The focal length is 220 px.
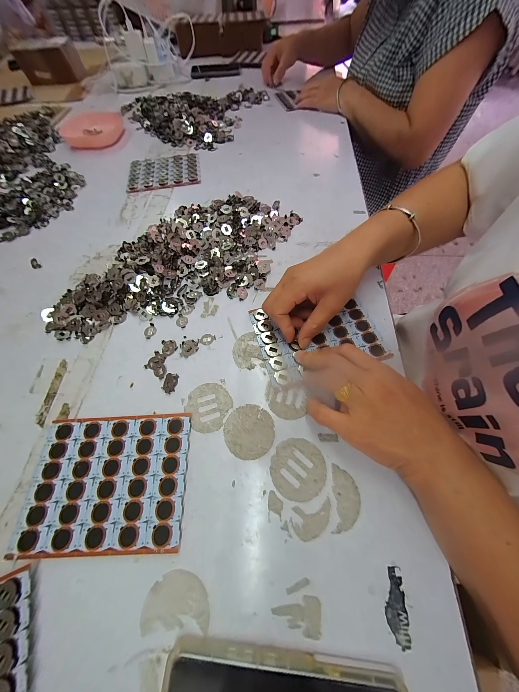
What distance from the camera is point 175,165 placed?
473mm

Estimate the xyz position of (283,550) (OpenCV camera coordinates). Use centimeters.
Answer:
(2.1, 17.7, 19.0)

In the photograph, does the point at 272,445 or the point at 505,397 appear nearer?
the point at 505,397

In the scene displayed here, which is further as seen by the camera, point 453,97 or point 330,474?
point 453,97

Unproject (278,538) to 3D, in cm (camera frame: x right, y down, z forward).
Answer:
(1.7, 17.0, 19.4)

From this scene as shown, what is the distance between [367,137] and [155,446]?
2.698ft

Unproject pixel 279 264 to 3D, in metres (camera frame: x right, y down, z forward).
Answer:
(0.031, -0.125, 0.337)

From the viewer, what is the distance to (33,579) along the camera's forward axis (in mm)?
186

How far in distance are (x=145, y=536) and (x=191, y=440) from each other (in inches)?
3.29

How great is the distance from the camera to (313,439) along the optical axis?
22.8 centimetres

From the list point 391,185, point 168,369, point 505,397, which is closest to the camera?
point 505,397

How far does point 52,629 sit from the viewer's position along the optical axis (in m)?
0.176

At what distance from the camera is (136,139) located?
1.792 feet

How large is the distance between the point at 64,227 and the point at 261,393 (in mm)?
474

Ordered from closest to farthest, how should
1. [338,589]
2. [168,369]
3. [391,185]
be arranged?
1. [338,589]
2. [168,369]
3. [391,185]

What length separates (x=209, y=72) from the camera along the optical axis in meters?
0.729

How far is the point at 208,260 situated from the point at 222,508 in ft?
1.037

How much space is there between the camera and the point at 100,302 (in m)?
0.306

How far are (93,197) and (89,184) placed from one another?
0.137 ft

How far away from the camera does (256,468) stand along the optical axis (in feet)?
0.719

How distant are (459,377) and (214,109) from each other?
0.828 meters

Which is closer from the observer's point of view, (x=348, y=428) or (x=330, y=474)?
(x=348, y=428)

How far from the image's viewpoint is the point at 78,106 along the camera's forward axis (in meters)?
0.665
